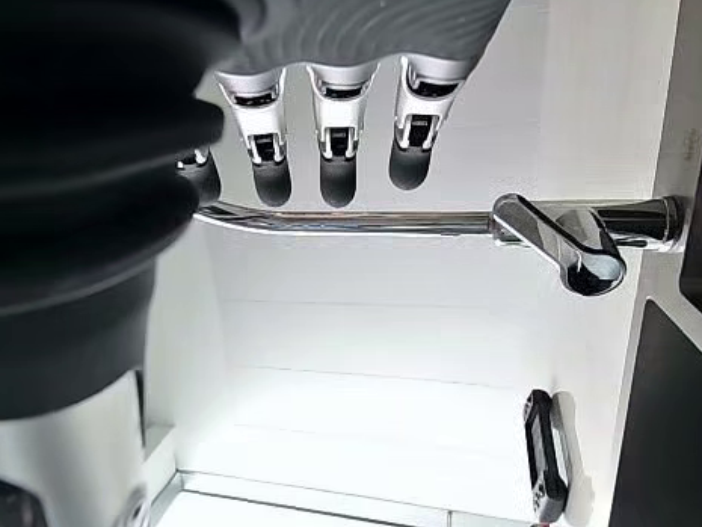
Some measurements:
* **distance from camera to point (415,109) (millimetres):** 157
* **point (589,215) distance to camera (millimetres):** 366
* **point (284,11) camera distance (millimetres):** 72
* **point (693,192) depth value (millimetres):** 380
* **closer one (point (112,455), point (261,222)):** point (112,455)
